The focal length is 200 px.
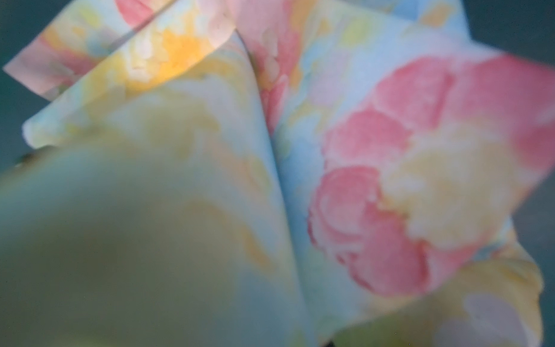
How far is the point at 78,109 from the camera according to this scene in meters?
0.099

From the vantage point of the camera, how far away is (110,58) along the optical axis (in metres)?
0.098

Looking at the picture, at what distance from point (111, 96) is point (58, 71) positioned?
1.76 inches

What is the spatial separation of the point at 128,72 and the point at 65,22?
0.038 meters

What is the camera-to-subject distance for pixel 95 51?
0.104 metres

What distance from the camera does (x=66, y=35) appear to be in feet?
0.327

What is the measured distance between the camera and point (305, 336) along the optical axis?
61 millimetres

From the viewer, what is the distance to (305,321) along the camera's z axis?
0.064 m

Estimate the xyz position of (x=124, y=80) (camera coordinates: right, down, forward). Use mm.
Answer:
(-76, -43, 99)

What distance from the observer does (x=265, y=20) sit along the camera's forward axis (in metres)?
0.082

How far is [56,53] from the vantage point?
0.342ft

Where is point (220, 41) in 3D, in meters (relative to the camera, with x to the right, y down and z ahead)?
(-0.027, -0.059, 0.093)

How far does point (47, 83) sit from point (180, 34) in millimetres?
88

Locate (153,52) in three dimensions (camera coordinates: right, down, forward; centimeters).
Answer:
(-6.1, -5.6, 9.7)

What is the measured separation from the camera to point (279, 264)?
0.214 feet
